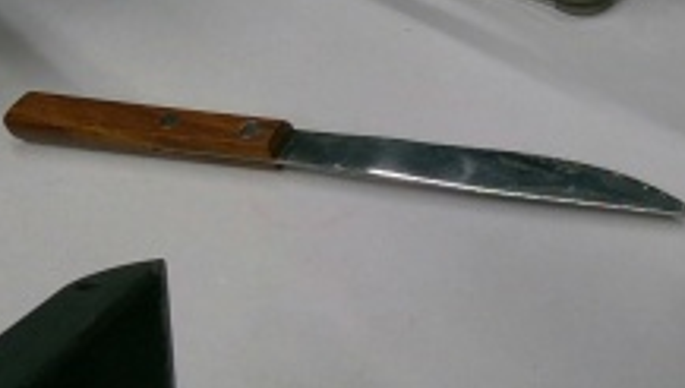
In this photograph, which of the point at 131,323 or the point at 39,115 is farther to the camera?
the point at 39,115

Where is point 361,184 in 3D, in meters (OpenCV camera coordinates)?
(0.005, -0.002, 0.185)

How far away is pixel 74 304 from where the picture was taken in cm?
7.9

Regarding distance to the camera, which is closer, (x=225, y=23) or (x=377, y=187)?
(x=377, y=187)

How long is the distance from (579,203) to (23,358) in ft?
0.420

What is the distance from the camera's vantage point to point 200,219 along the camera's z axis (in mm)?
190

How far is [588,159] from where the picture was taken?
0.171 metres

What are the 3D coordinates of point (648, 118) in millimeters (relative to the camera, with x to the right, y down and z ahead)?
(81, -20, 176)

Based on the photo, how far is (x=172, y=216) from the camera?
0.194m

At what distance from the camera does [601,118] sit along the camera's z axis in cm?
18.0

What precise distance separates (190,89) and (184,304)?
8.8 cm

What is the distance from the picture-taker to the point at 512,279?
15.2 centimetres

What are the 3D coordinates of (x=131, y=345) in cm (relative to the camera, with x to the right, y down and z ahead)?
(-2.4, 1.8, 8.1)

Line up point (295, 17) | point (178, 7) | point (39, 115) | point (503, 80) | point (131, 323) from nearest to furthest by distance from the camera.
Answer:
point (131, 323), point (503, 80), point (39, 115), point (295, 17), point (178, 7)

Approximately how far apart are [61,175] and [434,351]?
0.439ft

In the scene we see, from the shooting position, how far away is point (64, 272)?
189mm

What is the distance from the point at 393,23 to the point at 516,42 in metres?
0.044

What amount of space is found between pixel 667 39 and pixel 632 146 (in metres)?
0.046

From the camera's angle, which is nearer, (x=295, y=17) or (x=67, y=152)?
(x=67, y=152)

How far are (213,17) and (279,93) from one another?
0.060 m

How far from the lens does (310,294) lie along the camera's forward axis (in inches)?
6.43

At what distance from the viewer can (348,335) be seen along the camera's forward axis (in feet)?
0.502

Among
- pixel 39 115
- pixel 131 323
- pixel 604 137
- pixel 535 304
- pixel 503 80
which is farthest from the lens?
pixel 39 115
